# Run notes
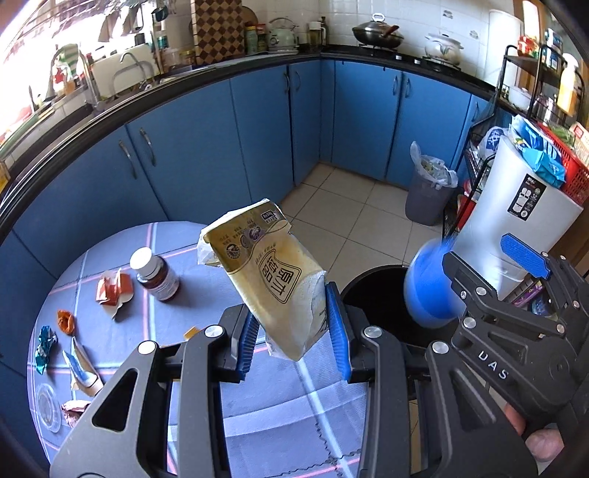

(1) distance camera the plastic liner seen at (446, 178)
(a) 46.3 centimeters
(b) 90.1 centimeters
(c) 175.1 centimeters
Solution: (b)
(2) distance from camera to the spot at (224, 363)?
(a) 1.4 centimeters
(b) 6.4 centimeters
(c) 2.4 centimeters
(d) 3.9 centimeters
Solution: (b)
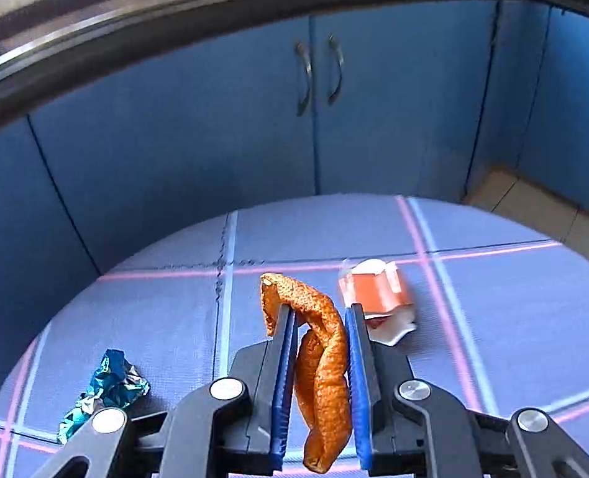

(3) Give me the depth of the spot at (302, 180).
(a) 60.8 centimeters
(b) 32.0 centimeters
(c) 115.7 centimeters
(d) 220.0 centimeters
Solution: (a)
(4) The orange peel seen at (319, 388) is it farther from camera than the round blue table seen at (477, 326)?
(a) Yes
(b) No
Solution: (b)
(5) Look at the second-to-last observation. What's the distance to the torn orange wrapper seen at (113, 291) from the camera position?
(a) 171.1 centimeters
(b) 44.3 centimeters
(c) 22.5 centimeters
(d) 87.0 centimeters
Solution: (c)
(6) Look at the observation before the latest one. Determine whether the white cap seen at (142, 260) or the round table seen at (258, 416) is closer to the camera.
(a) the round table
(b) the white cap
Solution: (a)
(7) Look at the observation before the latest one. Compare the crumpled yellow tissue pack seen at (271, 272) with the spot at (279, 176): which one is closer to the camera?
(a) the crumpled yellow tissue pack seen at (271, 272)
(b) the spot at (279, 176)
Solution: (a)
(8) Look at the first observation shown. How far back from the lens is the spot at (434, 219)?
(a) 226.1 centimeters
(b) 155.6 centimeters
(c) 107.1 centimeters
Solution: (c)
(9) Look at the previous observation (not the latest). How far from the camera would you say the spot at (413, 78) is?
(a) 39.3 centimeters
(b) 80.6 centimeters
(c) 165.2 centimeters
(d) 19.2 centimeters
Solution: (b)
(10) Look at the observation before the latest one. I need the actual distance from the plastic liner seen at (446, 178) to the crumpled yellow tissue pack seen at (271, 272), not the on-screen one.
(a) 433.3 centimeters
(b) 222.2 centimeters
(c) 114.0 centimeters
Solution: (c)
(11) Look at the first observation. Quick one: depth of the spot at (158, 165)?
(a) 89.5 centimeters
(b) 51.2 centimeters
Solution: (b)
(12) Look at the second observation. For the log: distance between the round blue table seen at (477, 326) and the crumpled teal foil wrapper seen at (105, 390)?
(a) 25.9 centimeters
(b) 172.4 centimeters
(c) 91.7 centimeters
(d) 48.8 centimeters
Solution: (a)
